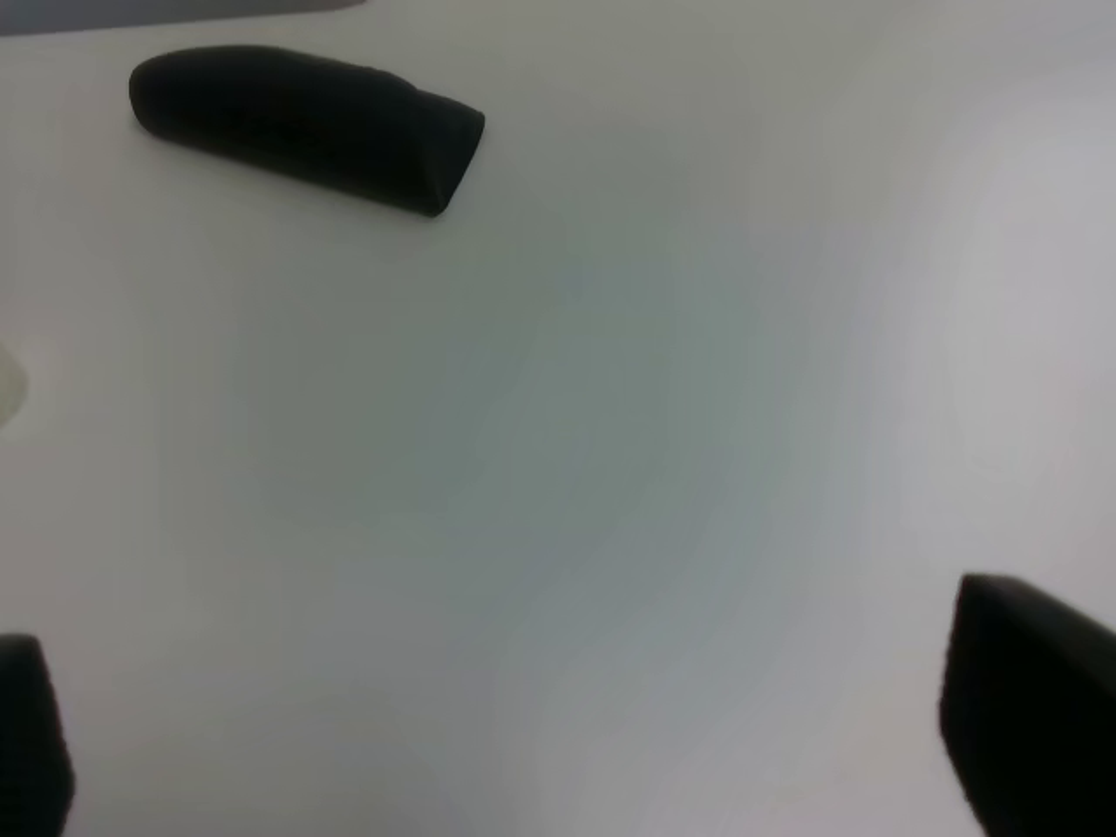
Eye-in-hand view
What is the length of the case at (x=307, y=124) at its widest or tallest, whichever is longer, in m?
0.184 m or so.
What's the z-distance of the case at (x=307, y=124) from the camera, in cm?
Somewhere near 52.2 cm.
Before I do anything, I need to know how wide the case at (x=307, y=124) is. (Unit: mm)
Probably around 59 mm.
